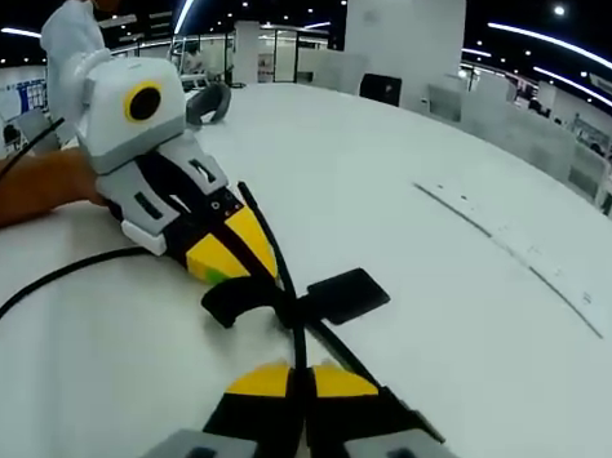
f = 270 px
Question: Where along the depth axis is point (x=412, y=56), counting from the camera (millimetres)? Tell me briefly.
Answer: About 2122 millimetres from the camera.

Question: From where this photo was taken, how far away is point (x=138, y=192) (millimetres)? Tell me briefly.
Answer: About 147 millimetres.

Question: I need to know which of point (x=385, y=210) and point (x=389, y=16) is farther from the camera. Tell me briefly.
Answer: The more distant is point (x=389, y=16).

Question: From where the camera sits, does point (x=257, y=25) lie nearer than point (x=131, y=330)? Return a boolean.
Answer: false

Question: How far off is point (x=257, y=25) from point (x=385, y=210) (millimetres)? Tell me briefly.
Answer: The distance is about 6273 millimetres.

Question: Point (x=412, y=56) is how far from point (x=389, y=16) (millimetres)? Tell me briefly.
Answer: roughly 496 millimetres

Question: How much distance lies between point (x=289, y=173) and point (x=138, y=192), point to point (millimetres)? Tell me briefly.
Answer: 189 millimetres

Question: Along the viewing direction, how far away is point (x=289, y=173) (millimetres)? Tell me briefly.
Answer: That's 310 millimetres.

